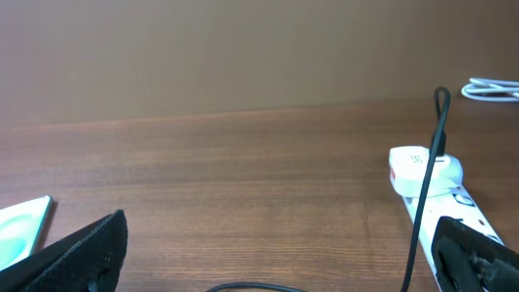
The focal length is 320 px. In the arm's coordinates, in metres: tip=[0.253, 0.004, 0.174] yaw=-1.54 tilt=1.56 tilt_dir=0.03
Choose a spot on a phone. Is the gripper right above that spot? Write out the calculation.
Phone: pixel (7, 239)
Going straight down, the gripper lands: below the picture
Gap right in the picture ≈ -0.337 m
Gap up in the picture ≈ 0.195 m
Picture right, in the arm's axes = (cos(yaw), sin(yaw)) = (cos(-1.54), sin(-1.54)) = (0.031, -1.000)
Picture up, in the arm's axes = (-sin(yaw), cos(yaw)) = (1.000, 0.031)
Move = gap right * picture right + gap up * picture up = -0.337 * (0.031, -1.000) + 0.195 * (1.000, 0.031) = (0.185, 0.343) m
Goal = tip + move = (0.253, 0.004) + (0.185, 0.343) = (0.438, 0.347) m
Distance to move = sqrt(0.185^2 + 0.343^2) = 0.390 m
Lined up (within 0.02 m)? 0.390 >= 0.02, so no
